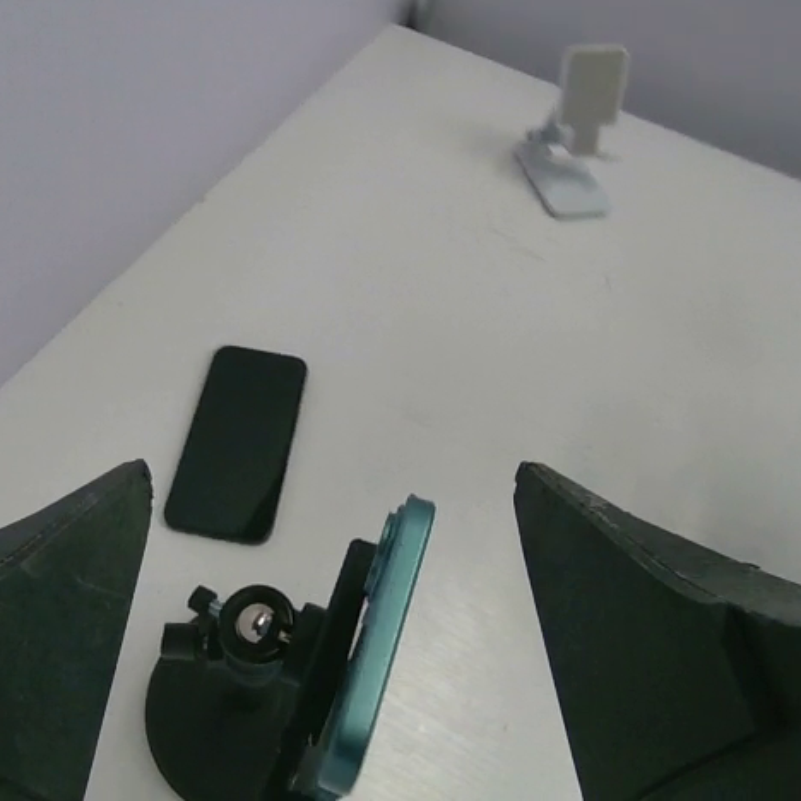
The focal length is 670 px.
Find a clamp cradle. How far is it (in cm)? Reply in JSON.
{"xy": [211, 748], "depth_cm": 34.3}
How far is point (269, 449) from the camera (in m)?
0.456
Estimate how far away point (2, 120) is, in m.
0.364
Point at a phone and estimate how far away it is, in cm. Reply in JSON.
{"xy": [226, 485], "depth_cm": 43.8}
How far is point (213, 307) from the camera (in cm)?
52.7
